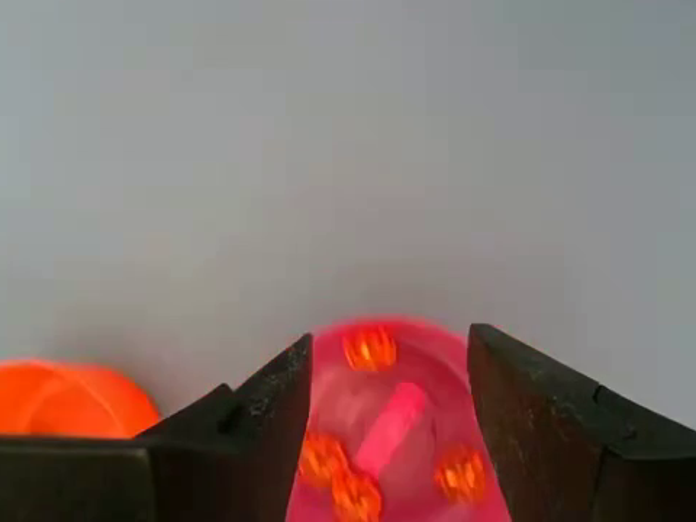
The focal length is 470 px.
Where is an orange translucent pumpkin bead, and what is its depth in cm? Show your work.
Pixel: (324, 463)
Edge pixels: (323, 434), (323, 486)
Apparent size = 486 - 434 = 52 px
Actual size: about 2.4 cm
Distance from the camera = focal length * actual size / apparent size = 470 * 2.4 / 52 = 21.7 cm
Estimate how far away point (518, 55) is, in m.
0.231
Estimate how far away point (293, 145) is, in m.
0.247
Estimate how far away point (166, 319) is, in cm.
25.4
